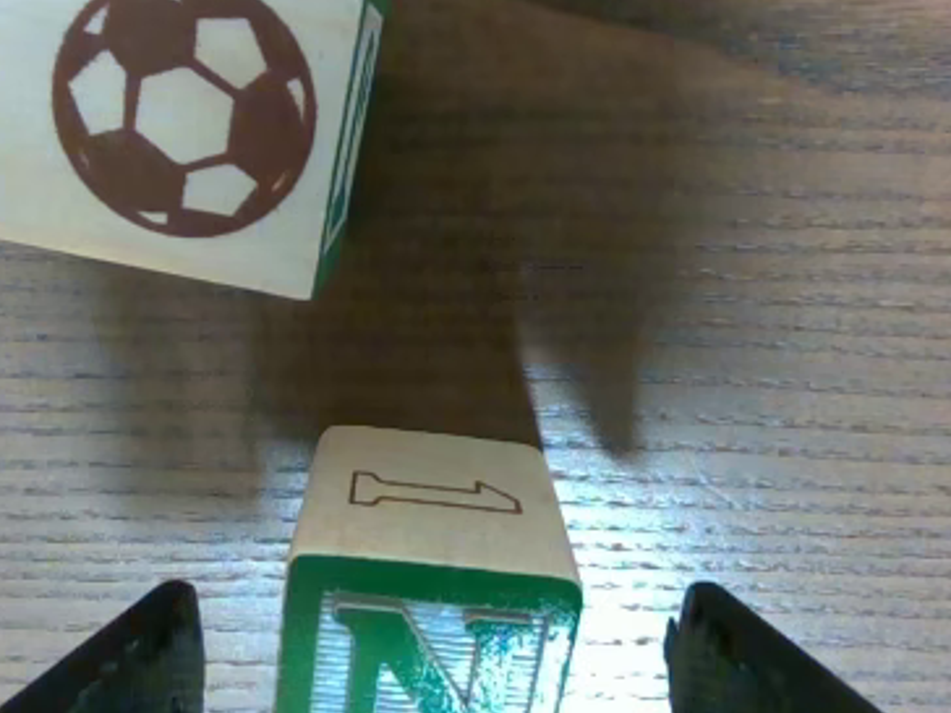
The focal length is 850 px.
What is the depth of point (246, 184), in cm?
7.1
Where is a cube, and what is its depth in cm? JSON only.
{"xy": [432, 581], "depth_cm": 8.2}
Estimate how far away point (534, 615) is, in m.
0.083
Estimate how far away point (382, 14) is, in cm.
9.0
